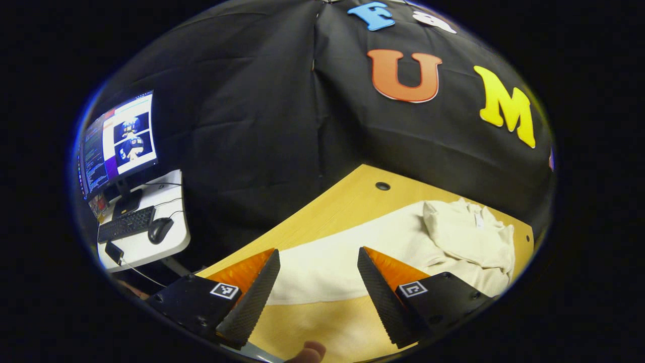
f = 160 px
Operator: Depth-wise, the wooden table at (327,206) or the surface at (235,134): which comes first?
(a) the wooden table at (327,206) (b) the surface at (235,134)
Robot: a
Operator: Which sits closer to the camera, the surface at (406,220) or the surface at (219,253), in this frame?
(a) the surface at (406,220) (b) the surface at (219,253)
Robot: a
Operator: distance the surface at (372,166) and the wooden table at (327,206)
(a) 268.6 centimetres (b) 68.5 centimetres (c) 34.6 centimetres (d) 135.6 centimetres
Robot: c
